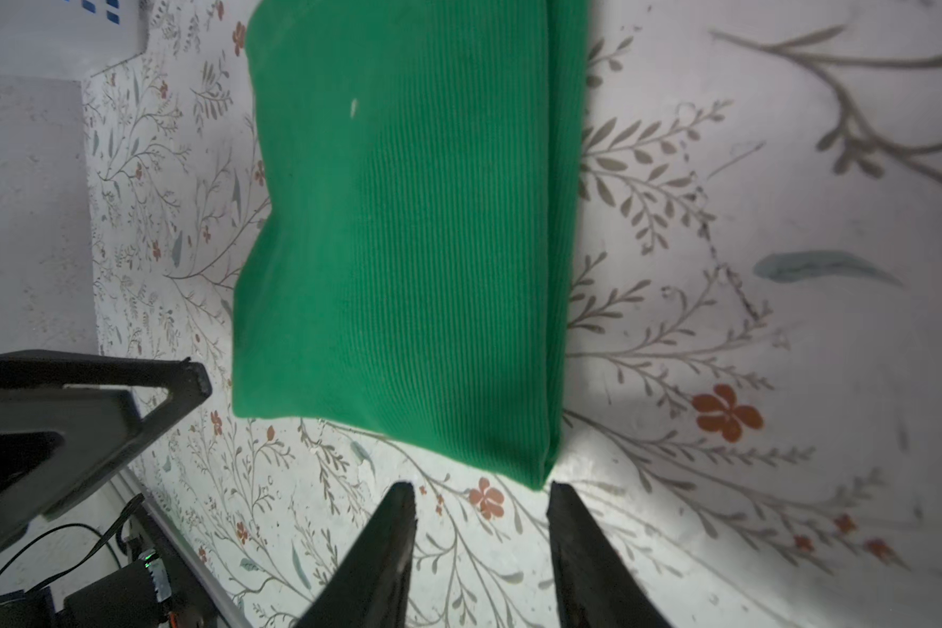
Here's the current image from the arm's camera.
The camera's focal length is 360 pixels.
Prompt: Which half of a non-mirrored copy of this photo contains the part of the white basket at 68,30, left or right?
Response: left

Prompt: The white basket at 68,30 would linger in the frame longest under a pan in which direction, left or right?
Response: left

